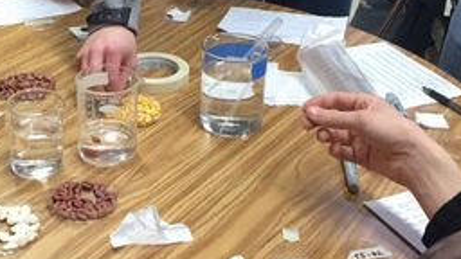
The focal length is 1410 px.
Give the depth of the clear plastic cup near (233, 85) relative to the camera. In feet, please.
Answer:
5.7 feet.
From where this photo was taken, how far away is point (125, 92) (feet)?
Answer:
5.5 feet.
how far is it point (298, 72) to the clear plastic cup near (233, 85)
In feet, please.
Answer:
0.5 feet.
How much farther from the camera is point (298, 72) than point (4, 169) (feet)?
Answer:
0.8 feet.
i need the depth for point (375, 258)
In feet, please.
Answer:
4.9 feet.
